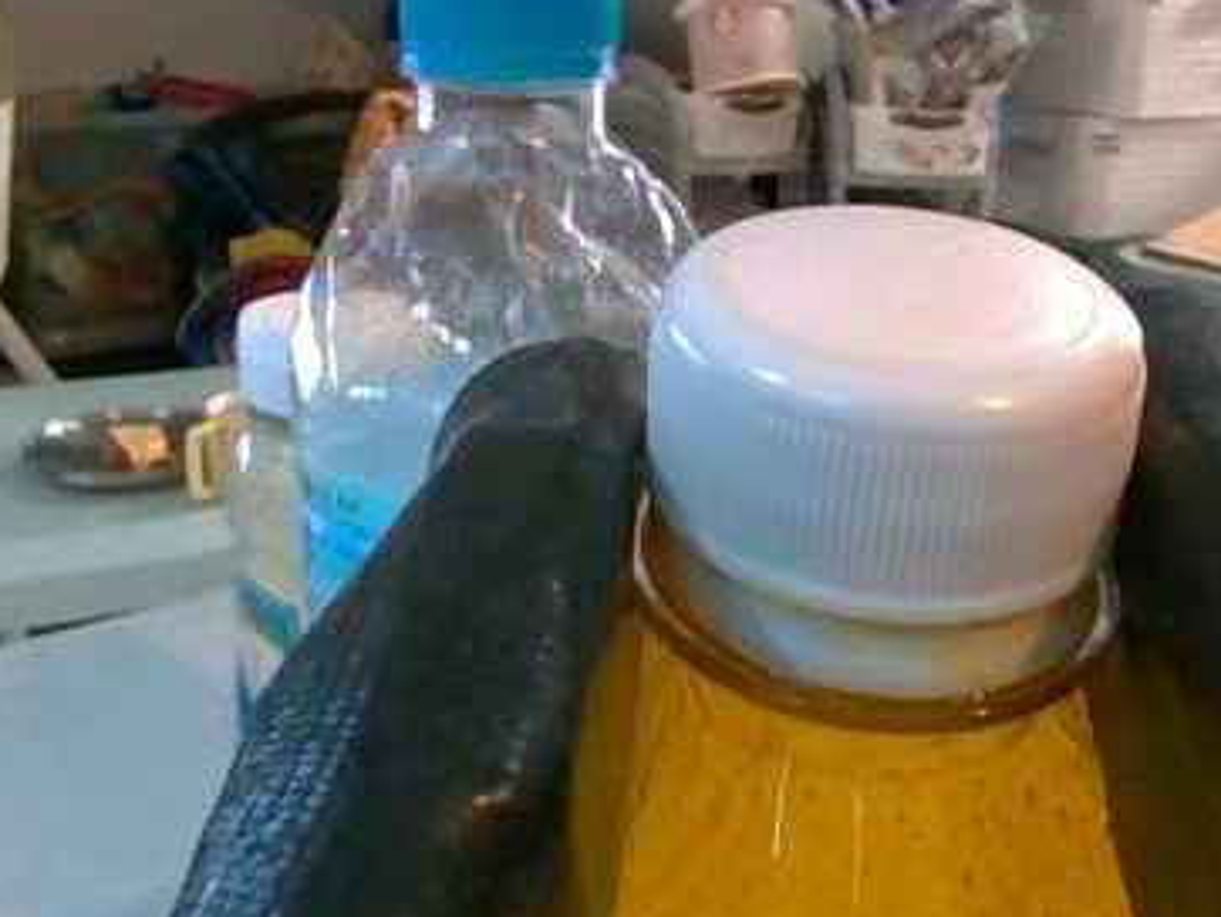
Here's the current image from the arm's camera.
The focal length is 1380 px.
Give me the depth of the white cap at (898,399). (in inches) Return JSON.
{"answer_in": 2.6}
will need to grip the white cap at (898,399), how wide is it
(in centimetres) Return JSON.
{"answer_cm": 2.6}
